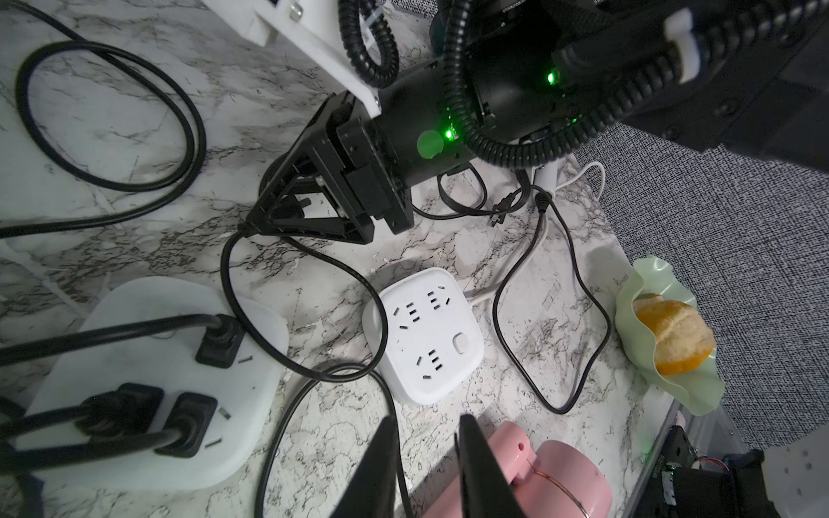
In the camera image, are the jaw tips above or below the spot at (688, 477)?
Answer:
above
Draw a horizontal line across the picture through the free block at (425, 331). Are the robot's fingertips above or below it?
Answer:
below
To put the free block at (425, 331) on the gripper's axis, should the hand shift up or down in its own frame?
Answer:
down
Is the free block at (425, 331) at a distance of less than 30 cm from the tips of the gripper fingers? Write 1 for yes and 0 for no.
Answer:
1
